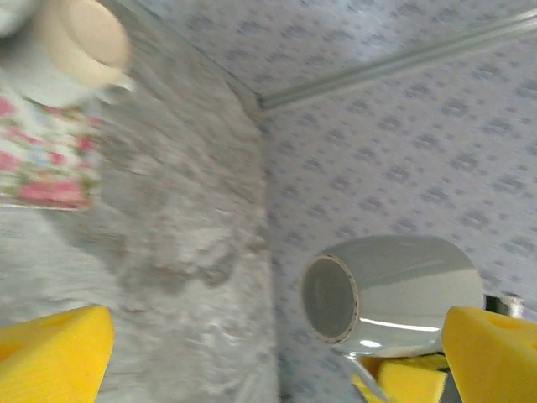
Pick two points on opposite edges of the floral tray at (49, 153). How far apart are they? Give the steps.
Physical span ≈ 11.0 cm
Opposite edges: (49, 107), (49, 207)
Span in the image = 207 - 107 = 100 px
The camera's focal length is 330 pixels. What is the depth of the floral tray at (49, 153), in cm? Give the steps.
Distance = focal length * physical span / span in the image = 330 * 11.0 / 100 = 36.3 cm
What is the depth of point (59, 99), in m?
0.341
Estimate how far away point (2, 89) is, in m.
0.318
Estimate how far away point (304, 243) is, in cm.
80.0
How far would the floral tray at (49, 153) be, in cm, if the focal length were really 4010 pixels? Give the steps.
Distance = focal length * physical span / span in the image = 4010 * 11.0 / 100 = 441.1 cm
